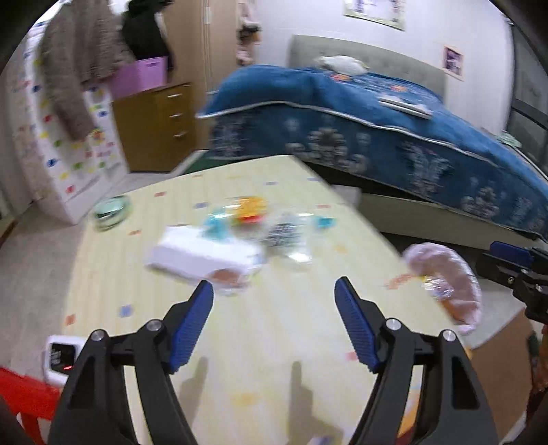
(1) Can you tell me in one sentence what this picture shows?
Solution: A black two-fingered gripper reaches over a pale table with a small pile of white and colourful items on it, in a bedroom with a bed, a wooden cabinet and a basket-like container on the floor.
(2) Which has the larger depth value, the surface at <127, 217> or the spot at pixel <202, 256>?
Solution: surface at <127, 217>
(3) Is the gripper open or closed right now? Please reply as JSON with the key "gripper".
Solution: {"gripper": "open"}
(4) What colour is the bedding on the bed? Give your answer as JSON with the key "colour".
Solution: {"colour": "blue"}
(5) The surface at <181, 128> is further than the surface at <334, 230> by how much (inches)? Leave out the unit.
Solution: 38.0
